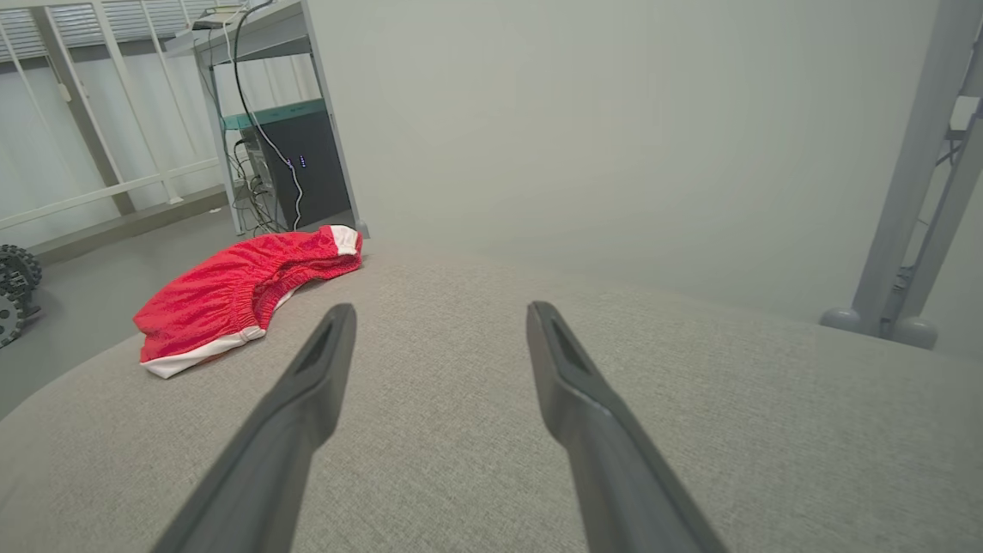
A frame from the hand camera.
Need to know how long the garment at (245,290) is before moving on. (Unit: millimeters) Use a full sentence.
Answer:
At full length, the garment at (245,290) measures close to 246 mm.
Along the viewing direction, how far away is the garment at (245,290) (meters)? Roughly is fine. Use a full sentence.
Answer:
The camera is separated from the garment at (245,290) by 0.40 m.
